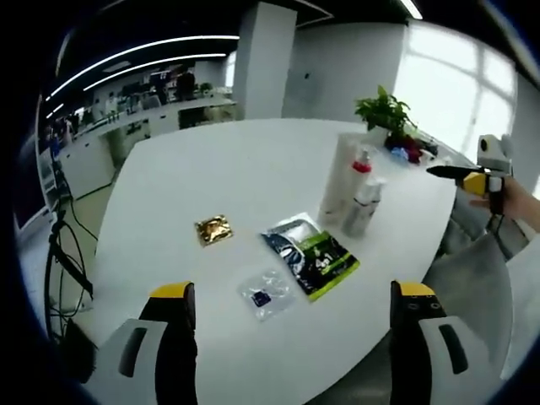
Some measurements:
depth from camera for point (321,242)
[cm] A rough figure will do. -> 32
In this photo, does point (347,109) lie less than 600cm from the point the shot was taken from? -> yes
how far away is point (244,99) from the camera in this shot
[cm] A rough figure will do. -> 229
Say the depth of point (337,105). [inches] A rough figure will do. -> 95
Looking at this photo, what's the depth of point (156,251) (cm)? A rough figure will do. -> 25
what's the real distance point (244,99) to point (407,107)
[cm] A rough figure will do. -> 227
